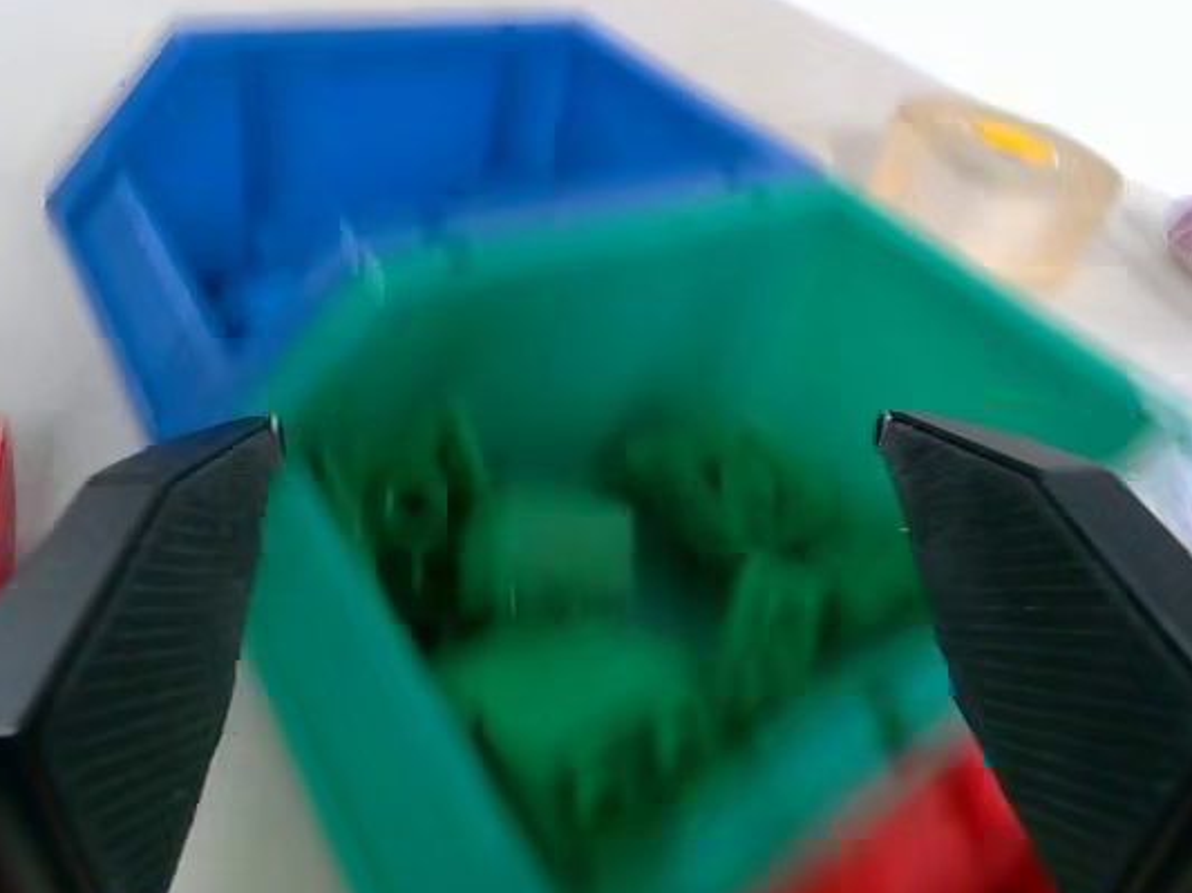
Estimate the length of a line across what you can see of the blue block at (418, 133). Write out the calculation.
True size ≈ 18.5 cm
Edges: (80, 275), (625, 47)
Apparent size = √((625 - 80)² + (275 - 47)²) = 591 px
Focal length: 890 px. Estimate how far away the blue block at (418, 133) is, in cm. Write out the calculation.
Depth = focal length · true size / apparent size = 890 · 18.5 / 591 = 27.9 cm
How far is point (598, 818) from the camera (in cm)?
12.2
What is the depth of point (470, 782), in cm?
11.9
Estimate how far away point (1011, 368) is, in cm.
21.6
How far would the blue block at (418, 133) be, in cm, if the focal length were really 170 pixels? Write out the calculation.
Depth = focal length · true size / apparent size = 170 · 18.5 / 591 = 5.3 cm
